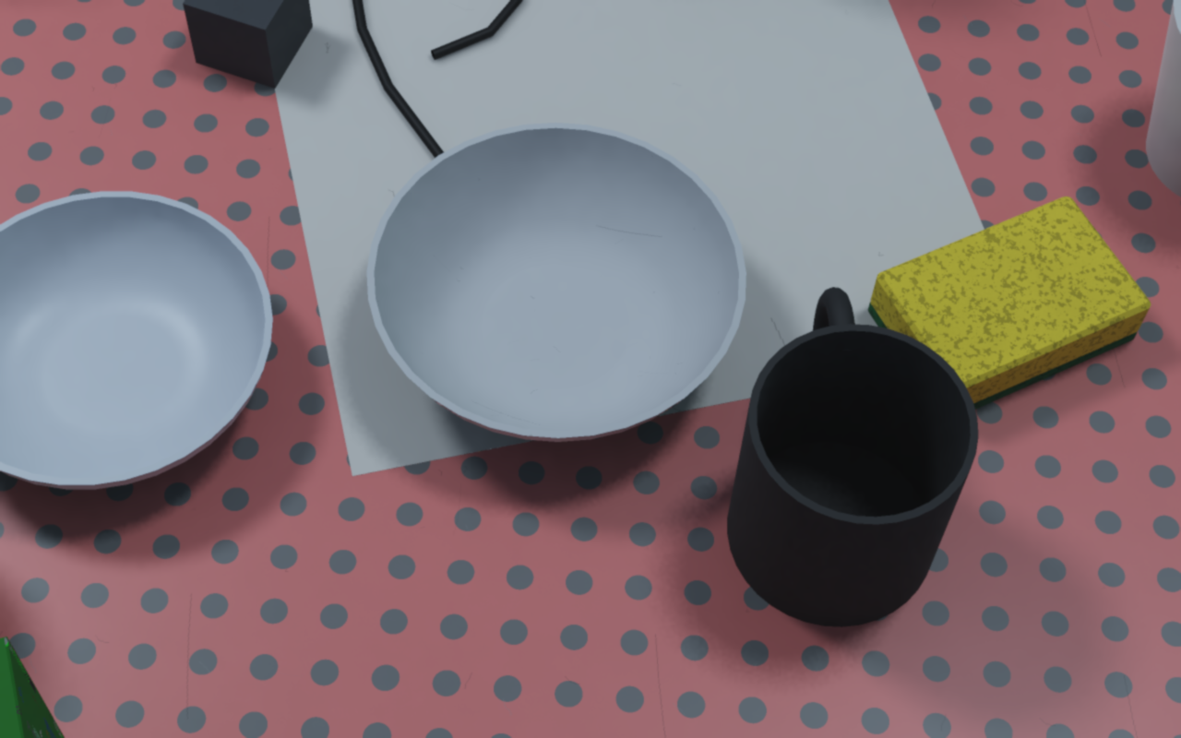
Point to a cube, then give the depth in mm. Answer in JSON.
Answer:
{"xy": [248, 35], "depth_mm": 876}

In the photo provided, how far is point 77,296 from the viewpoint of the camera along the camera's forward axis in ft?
2.74

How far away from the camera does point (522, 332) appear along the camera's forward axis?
832mm

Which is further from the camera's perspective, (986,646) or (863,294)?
(863,294)

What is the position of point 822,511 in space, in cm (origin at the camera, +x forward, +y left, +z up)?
(69.5, -8.3, -5.1)

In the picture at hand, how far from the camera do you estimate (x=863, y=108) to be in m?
0.91

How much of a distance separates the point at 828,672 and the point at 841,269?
0.19m

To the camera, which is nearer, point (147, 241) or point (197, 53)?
point (147, 241)

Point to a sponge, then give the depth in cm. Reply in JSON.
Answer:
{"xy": [1015, 300], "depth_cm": 81.9}

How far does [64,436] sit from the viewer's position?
80.0 cm

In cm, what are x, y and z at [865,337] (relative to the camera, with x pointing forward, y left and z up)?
(73.9, -10.5, 1.2)

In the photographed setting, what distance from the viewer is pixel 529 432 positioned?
76.0cm

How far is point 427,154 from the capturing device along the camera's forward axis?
2.905ft

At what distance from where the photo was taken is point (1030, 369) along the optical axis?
81.4cm

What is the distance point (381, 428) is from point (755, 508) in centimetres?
17.1

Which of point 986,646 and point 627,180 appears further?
point 627,180

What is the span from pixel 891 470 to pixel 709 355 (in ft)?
0.29

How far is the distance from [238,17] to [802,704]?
39.3cm

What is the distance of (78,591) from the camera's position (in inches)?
30.28
